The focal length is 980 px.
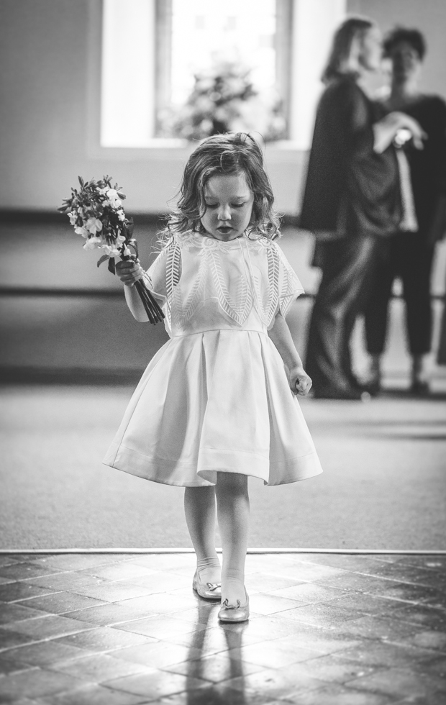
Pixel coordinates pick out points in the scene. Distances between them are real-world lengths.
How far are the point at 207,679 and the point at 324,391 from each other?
15.3 ft

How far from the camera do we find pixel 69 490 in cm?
324

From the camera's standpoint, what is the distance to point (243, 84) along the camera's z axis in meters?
7.24

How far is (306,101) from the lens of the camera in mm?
7469

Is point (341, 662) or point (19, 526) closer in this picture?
point (341, 662)

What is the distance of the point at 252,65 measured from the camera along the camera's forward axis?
24.3 ft

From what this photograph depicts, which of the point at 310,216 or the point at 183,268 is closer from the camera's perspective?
the point at 183,268

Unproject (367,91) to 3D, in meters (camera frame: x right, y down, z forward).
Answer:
(1.04, -1.87, 7.06)

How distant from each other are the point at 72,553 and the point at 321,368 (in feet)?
13.1

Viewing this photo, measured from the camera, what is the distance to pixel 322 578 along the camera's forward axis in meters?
2.22

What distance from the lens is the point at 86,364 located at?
24.0 ft

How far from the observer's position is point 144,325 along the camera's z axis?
7.23 meters

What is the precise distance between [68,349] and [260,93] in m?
2.40

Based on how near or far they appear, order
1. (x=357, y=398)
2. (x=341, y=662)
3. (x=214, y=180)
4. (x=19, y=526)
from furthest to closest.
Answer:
(x=357, y=398), (x=19, y=526), (x=214, y=180), (x=341, y=662)

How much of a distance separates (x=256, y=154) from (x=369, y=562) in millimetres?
1001

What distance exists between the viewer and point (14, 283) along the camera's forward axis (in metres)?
7.25

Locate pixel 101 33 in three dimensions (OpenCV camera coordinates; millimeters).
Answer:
(-880, -2317, 7133)

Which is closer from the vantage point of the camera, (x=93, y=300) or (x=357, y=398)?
(x=357, y=398)

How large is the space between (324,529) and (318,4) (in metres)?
5.57

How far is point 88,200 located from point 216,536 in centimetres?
107

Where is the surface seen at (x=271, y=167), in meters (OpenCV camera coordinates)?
(0.35, -1.34, 7.11)

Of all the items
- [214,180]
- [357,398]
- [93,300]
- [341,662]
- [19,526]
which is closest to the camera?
[341,662]

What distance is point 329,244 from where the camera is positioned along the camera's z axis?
637 centimetres
